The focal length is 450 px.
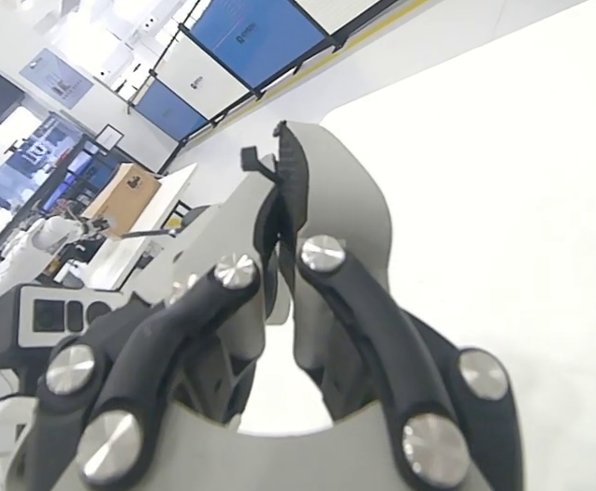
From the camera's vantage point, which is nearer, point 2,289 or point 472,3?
point 2,289

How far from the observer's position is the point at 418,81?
0.52 m

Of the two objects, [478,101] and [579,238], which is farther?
[478,101]

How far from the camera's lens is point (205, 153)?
14.328 ft

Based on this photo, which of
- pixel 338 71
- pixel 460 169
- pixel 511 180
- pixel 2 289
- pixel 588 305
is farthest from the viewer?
pixel 338 71

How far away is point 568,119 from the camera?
308mm

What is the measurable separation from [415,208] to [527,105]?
129 millimetres

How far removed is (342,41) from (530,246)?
3117mm

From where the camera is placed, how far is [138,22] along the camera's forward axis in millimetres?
5345

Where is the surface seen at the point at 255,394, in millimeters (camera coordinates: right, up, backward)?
(-37, -133, -435)

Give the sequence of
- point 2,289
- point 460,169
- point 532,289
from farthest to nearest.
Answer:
point 2,289 > point 460,169 > point 532,289

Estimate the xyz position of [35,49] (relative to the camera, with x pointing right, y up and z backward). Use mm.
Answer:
(-3213, 2430, -4690)

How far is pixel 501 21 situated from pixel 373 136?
149.4cm

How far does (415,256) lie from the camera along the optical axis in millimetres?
363

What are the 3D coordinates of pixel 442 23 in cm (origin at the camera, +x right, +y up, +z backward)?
(73.7, 111.6, -193.2)

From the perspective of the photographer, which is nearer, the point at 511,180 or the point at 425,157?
the point at 511,180

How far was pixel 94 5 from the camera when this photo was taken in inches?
204.12

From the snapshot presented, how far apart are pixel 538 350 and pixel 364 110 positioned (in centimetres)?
42.5

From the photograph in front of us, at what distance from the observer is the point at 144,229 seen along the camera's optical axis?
5.137ft

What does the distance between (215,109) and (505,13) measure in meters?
3.56

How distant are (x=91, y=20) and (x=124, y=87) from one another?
108.8 centimetres

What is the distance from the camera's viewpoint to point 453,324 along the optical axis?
0.30 meters

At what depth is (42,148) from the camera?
14.952ft
